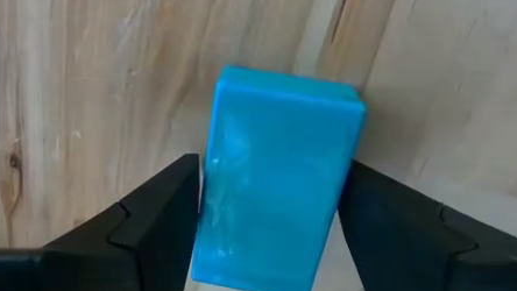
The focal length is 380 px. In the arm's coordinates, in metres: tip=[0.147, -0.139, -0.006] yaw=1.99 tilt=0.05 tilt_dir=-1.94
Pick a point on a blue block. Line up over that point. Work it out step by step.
Blue block: pixel (288, 118)
Where the gripper would land: (266, 174)
Offset right in the picture ~ 0.004 m
Offset up in the picture ~ 0.023 m
Picture right, in the arm's axes = (cos(yaw), sin(yaw)) = (cos(1.99), sin(1.99)) = (-0.407, 0.913)
Picture up, in the arm's axes = (-sin(yaw), cos(yaw)) = (-0.913, -0.407)
Move = offset right * picture right + offset up * picture up = 0.004 * (-0.407, 0.913) + 0.023 * (-0.913, -0.407) = (-0.023, -0.006) m
New position = tip + move = (0.147, -0.139) + (-0.023, -0.006) = (0.124, -0.145) m
Length of the move = sqrt((-0.023)**2 + (-0.006)**2) = 0.024 m
Lined up before moving (within 0.02 m)? 0.024 >= 0.02, so no
